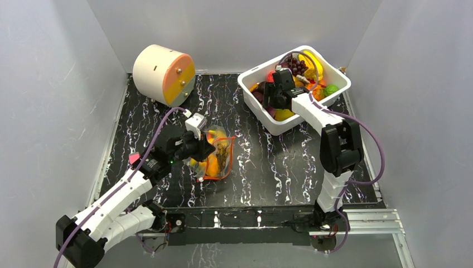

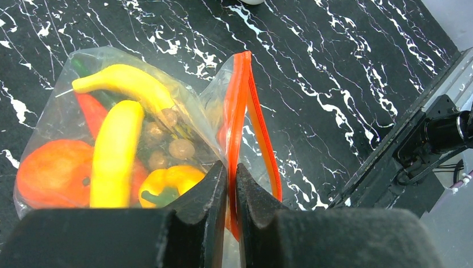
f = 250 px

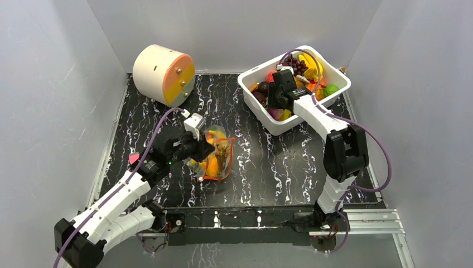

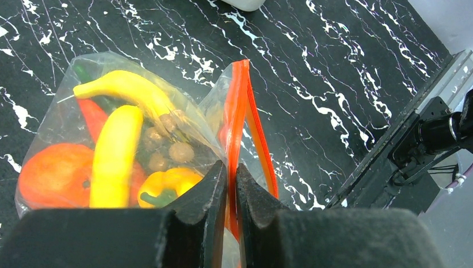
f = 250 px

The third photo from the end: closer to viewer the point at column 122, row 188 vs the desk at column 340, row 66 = point at column 122, row 188
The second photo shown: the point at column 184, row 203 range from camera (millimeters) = 86
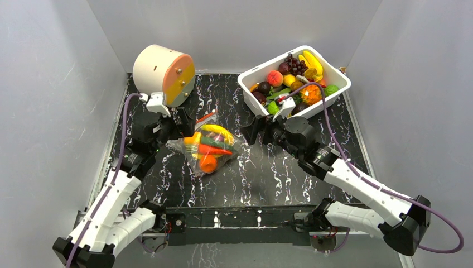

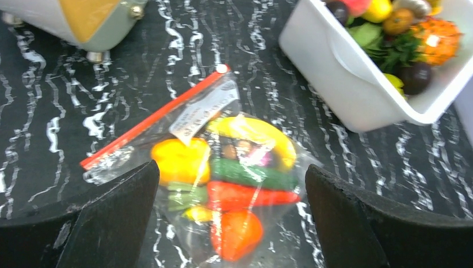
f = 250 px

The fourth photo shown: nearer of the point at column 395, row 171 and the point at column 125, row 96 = point at column 125, row 96
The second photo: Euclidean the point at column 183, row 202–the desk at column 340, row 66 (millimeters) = 418
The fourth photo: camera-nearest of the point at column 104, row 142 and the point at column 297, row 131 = point at column 104, row 142
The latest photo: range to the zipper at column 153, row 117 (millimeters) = 392
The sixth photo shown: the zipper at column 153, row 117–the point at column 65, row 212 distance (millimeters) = 331
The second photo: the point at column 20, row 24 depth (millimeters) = 289
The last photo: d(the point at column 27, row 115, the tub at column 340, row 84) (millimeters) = 490
